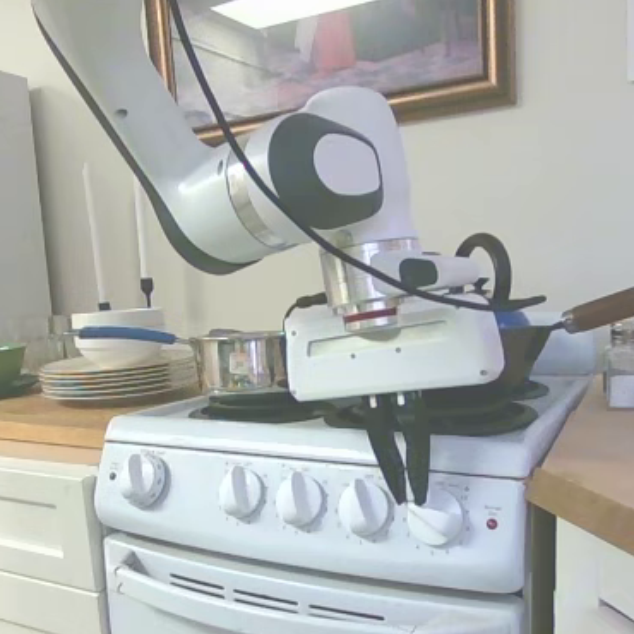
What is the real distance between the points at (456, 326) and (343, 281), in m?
0.098
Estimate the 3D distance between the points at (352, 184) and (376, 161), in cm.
3.8
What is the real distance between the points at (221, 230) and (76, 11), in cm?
17.0
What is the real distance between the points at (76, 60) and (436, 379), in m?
0.353
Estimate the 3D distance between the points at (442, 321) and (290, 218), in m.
0.150
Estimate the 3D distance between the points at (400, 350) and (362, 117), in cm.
18.8
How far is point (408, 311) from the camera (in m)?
0.544
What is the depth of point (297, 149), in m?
0.466
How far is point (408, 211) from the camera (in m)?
0.566
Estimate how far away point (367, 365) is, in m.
0.582
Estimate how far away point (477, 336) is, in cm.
51.8
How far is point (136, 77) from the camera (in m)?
0.505
